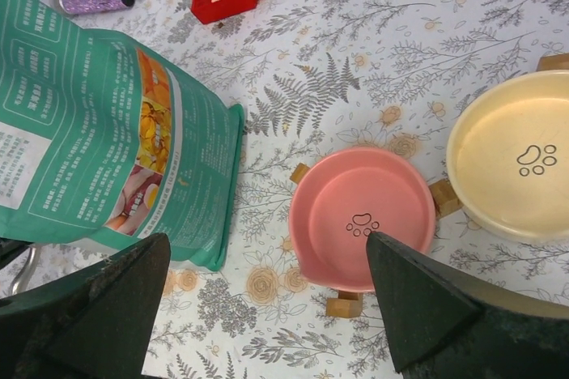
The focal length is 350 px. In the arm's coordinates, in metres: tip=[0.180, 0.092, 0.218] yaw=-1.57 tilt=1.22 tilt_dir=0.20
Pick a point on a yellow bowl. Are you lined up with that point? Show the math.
Yellow bowl: at (534, 154)
Going straight down, the gripper lands at: (378, 275)
Offset right in the picture ≈ 0.135 m
Offset up in the picture ≈ 0.087 m
Picture right, in the arm's axes = (cos(yaw), sin(yaw)) = (cos(-1.57), sin(-1.57)) = (0.001, -1.000)
Picture up, in the arm's axes = (-sin(yaw), cos(yaw)) = (1.000, 0.001)
Move = offset right × picture right + offset up × picture up = 0.135 × (0.001, -1.000) + 0.087 × (1.000, 0.001) = (0.087, -0.135) m
New position = tip + move = (0.180, 0.092) + (0.087, -0.135) = (0.267, -0.043) m
Distance to move = √(0.087² + (-0.135)²) = 0.161 m
Lined up (within 0.02 m)? 0.161 ≥ 0.02, so no
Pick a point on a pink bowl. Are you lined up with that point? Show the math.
Pink bowl: at (360, 217)
Going straight down, the gripper lands at: (378, 275)
Offset right in the picture ≈ -0.007 m
Offset up in the picture ≈ 0.053 m
Picture right, in the arm's axes = (cos(yaw), sin(yaw)) = (cos(-1.57), sin(-1.57)) = (0.001, -1.000)
Picture up, in the arm's axes = (-sin(yaw), cos(yaw)) = (1.000, 0.001)
Move = offset right × picture right + offset up × picture up = -0.007 × (0.001, -1.000) + 0.053 × (1.000, 0.001) = (0.053, 0.007) m
New position = tip + move = (0.180, 0.092) + (0.053, 0.007) = (0.233, 0.099) m
Distance to move = √(0.053² + 0.007²) = 0.053 m
Lined up (within 0.02 m)? 0.053 ≥ 0.02, so no
